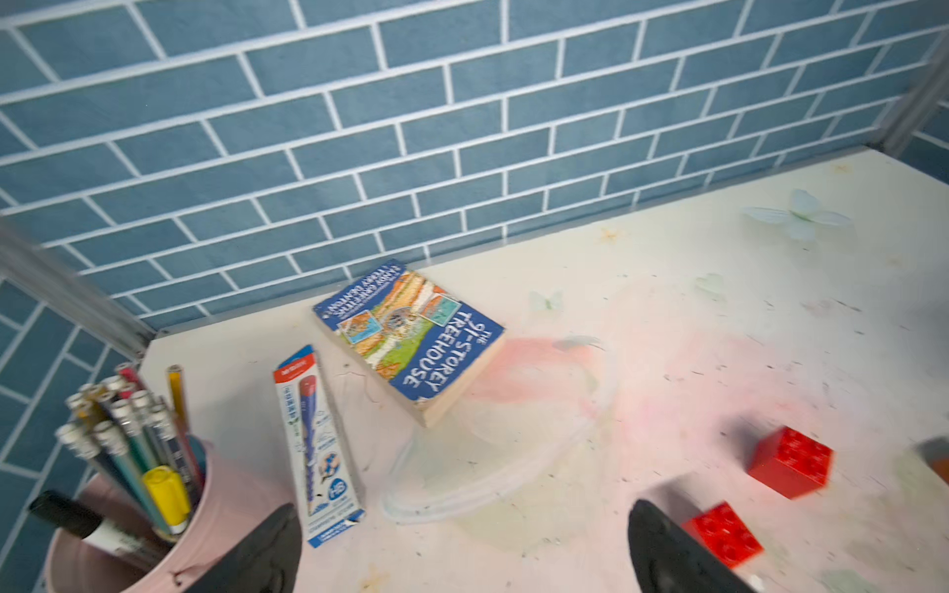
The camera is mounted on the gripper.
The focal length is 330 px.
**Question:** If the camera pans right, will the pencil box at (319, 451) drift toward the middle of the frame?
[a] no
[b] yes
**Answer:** a

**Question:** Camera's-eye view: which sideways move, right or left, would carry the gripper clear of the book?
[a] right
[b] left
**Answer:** a

